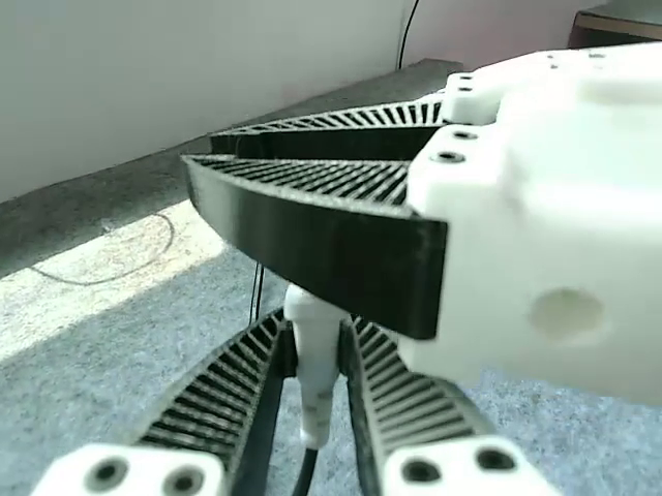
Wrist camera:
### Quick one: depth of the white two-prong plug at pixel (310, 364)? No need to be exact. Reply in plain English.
Judging by eye, the white two-prong plug at pixel (310, 364) is 12 cm from the camera.

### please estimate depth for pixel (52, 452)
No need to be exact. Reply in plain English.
In this image, the depth of pixel (52, 452) is roughly 22 cm.

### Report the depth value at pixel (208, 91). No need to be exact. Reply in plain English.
The distance from the camera to pixel (208, 91) comes out to 50 cm.

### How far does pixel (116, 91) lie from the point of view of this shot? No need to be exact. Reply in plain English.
Pixel (116, 91) lies at roughly 44 cm from the camera.

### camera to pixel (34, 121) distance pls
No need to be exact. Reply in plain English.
The distance from the camera to pixel (34, 121) comes out to 40 cm.

